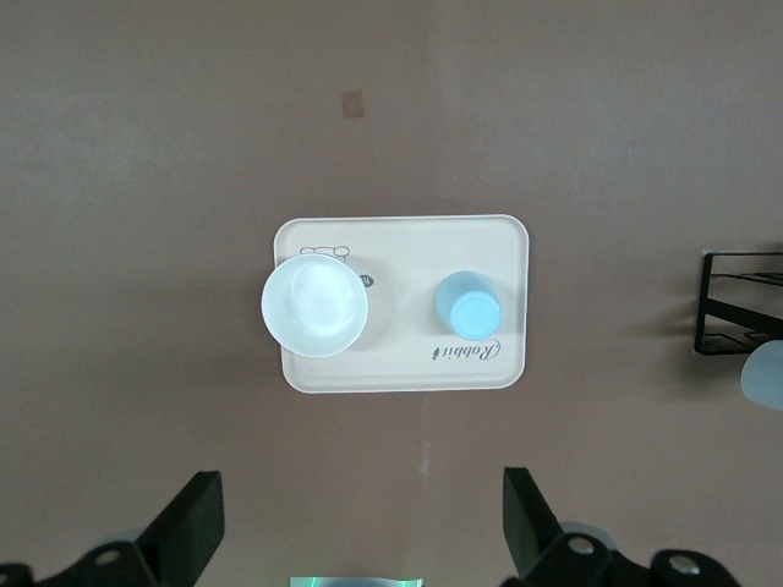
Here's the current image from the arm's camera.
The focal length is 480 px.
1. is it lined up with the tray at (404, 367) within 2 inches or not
no
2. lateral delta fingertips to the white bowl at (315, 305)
8.7 centimetres to the left
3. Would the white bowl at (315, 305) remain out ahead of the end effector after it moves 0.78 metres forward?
no
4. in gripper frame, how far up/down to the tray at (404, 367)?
6.4 centimetres down
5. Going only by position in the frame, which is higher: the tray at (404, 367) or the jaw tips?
the tray at (404, 367)
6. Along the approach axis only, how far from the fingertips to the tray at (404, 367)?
43.9 centimetres
